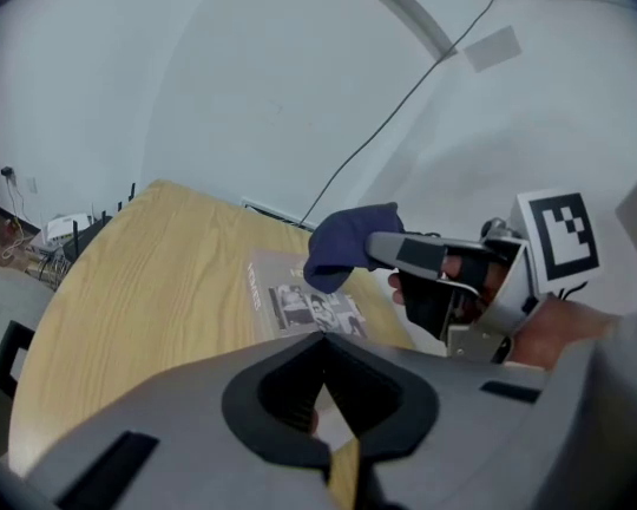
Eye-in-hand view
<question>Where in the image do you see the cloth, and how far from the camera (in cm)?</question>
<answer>(346, 249), 17.6 cm</answer>
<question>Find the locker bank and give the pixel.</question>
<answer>I don't see the locker bank anywhere in the frame.</answer>
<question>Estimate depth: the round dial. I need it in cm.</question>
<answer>No round dial in view, so I can't say.</answer>
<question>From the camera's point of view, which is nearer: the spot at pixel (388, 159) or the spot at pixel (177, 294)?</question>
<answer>It looks like the spot at pixel (177, 294) is nearer.</answer>
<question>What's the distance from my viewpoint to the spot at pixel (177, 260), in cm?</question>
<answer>Somewhere near 21.2 cm.</answer>
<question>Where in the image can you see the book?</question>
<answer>(297, 296)</answer>
